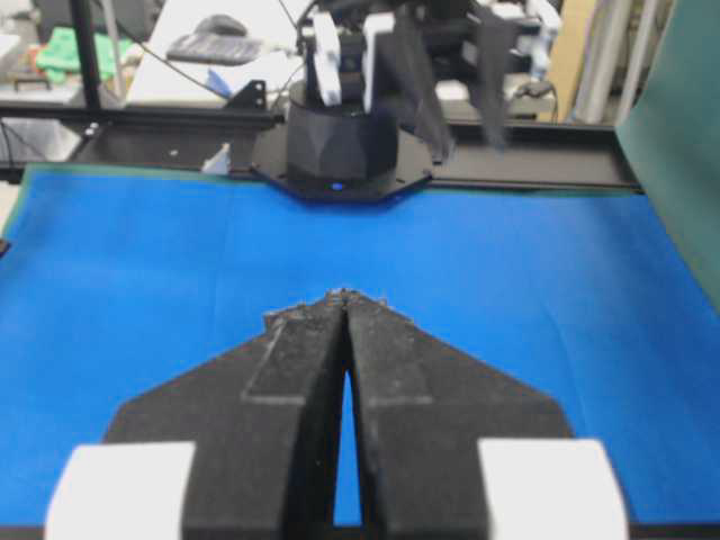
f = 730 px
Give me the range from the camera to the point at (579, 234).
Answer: Approximately 77.1 cm.
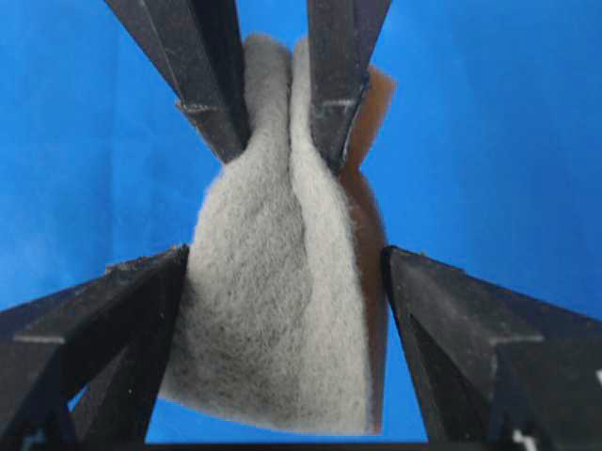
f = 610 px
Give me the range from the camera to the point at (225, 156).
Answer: Approximately 15.5 cm.
